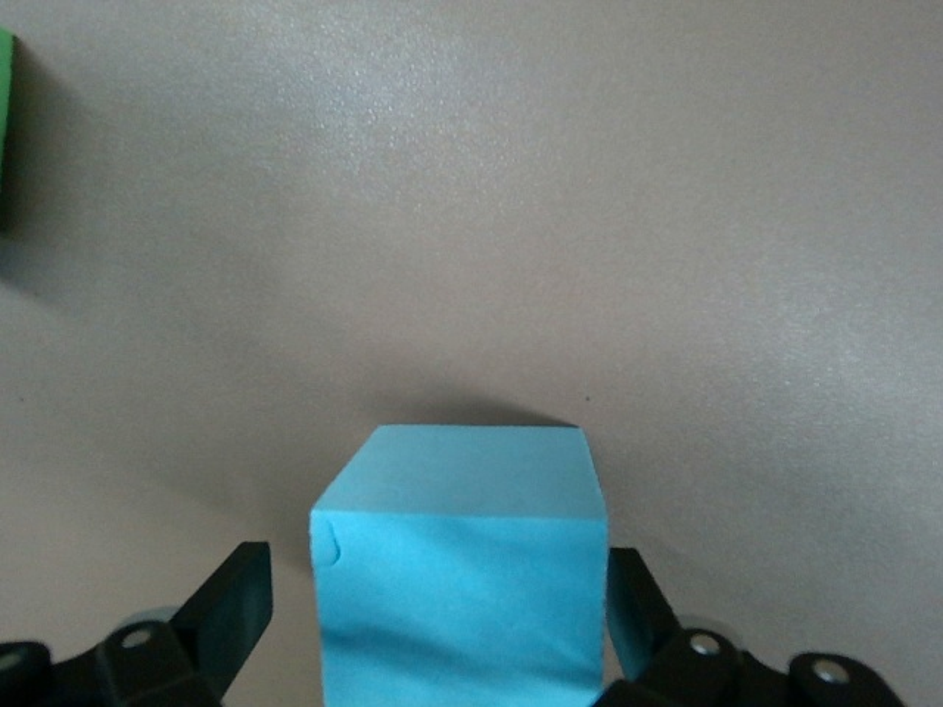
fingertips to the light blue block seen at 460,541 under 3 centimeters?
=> No
